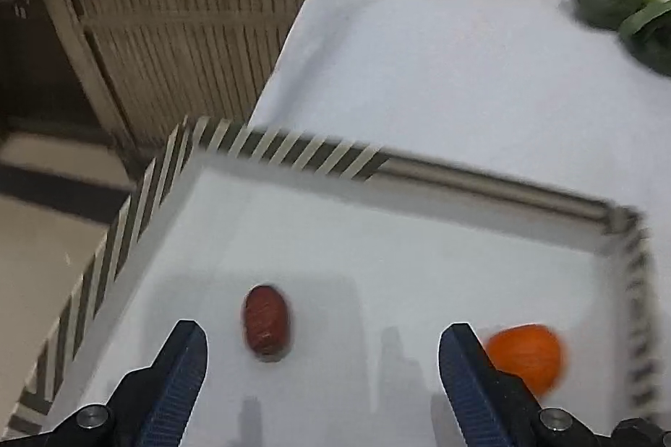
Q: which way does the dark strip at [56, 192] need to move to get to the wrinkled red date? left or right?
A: right
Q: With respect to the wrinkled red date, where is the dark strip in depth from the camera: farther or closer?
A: farther
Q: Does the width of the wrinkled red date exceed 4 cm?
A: no
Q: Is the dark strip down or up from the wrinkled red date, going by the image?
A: up
